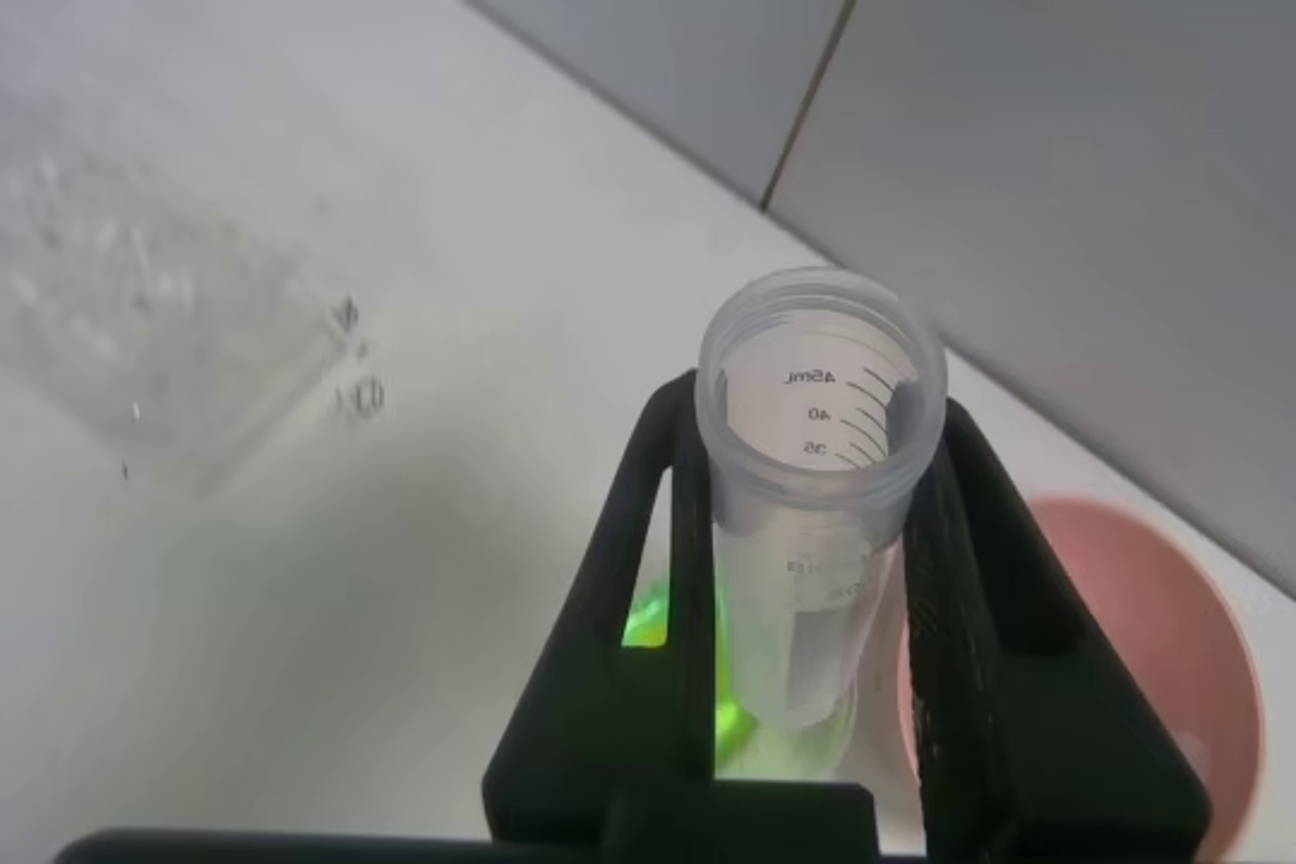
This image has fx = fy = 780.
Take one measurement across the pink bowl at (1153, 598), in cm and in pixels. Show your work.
Real size ≈ 12.1 cm
Opposite edges: (1103, 505), (1249, 808)
Size in the image = √((1249 − 1103)² + (808 − 505)²) = 336 px
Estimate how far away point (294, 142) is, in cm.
36.0
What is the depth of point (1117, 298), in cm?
31.3
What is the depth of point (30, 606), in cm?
28.5
